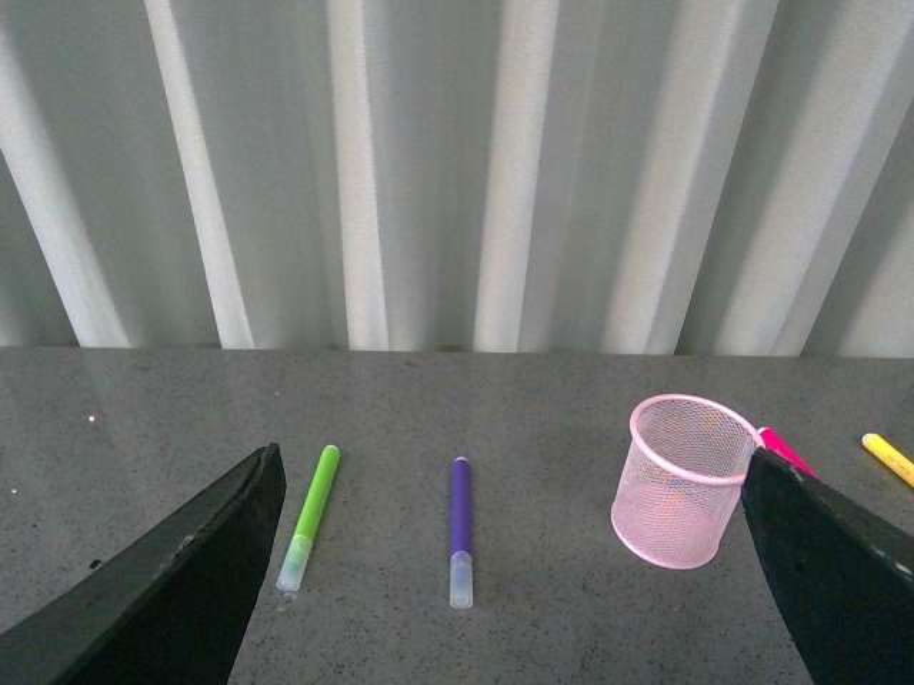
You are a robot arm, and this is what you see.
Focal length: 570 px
In this wrist-cam shot, should you move up or down to point straight at the purple pen seen at (461, 521)? down
Looking at the gripper, is the green pen seen at (300, 548) off to its left or its right? left
Distance the end effector must still advance to draw level with the purple pen seen at (461, 521) (inches)? Just the number. 9
How far past the fingertips, in the pointing direction, is the green pen seen at (300, 548) (inches)? Just the number. 8
